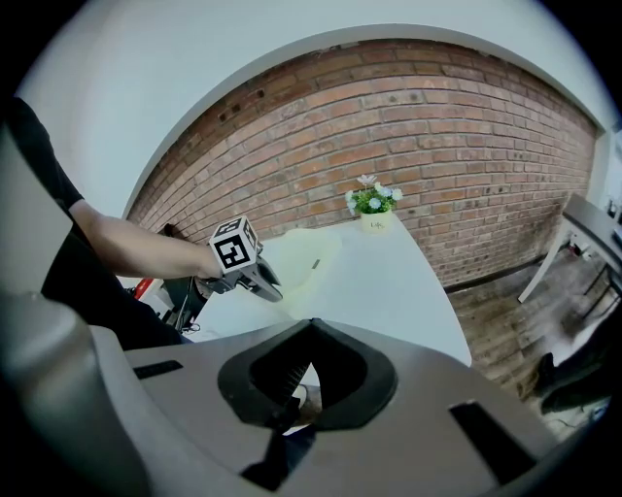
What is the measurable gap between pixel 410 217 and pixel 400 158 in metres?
0.27

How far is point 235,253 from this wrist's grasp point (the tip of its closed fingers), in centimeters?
18.7

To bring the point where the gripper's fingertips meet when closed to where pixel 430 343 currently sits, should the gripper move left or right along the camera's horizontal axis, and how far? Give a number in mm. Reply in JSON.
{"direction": "right", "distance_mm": 226}

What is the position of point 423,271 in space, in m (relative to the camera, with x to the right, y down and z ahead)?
(0.289, 0.059, 0.334)

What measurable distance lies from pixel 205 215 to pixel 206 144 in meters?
0.41

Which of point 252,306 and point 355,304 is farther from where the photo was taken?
point 252,306

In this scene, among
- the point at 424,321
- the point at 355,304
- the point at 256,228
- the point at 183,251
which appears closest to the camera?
the point at 183,251

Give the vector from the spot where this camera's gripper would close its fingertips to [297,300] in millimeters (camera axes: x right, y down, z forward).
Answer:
(-36, 92, 292)

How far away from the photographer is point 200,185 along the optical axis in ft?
2.13

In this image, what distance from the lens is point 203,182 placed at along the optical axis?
0.64 meters

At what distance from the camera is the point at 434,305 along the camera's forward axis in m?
0.26

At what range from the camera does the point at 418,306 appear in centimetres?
27.2

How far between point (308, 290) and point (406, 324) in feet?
0.86

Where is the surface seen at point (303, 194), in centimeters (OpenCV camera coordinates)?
(-4.2, -23.9, 62.5)

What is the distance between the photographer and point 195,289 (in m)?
0.91

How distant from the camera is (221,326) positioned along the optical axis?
1.345 feet

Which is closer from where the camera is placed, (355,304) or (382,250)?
(355,304)

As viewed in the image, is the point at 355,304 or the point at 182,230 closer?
the point at 355,304

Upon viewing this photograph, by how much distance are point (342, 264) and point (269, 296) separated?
9.84 inches

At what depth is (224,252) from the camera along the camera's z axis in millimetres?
233

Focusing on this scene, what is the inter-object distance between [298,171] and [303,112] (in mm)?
231

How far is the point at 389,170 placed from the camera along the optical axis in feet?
1.67

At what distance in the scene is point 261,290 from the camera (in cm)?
29.6

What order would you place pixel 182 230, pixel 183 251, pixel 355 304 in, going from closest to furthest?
pixel 183 251
pixel 355 304
pixel 182 230

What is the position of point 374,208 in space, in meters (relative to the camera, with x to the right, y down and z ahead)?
(0.196, -0.130, 0.445)

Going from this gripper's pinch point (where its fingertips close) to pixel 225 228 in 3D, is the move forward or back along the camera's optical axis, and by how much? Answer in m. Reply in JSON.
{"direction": "forward", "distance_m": 0.142}

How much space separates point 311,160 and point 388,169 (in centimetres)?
30.7
